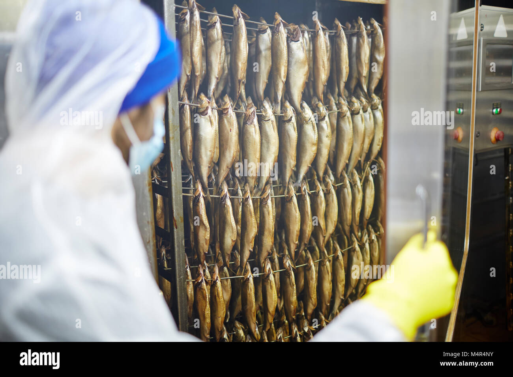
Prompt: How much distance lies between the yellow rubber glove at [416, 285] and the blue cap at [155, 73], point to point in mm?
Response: 518 millimeters

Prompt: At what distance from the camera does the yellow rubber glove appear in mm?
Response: 800 millimeters

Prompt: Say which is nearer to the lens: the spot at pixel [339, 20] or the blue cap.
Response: The blue cap

